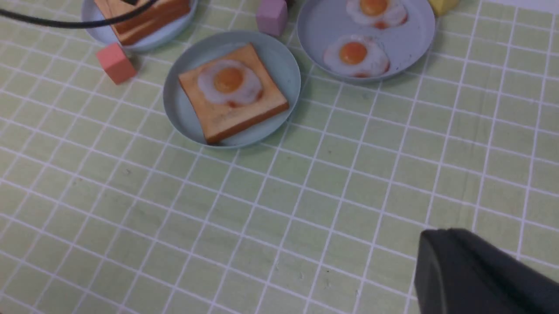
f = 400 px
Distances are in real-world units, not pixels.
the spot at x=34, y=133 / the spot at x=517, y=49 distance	66 centimetres
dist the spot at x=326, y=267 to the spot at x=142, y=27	43 centimetres
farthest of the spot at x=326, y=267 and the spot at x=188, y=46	the spot at x=188, y=46
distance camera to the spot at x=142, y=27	59 centimetres
